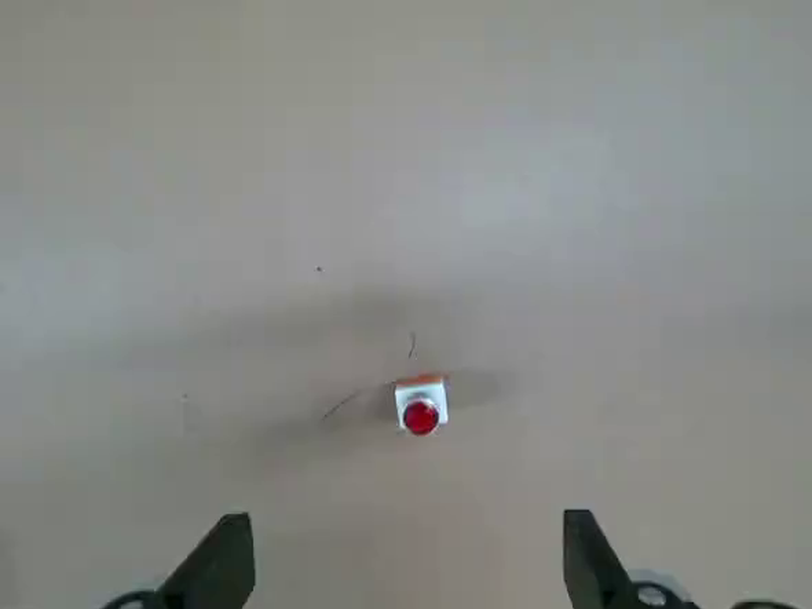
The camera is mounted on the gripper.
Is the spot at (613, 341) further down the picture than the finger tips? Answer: no
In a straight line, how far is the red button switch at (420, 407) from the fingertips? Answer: 21.9 cm
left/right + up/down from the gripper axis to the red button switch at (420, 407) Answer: 0.8 cm to the left, then 2.5 cm down
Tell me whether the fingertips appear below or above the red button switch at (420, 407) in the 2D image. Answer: below
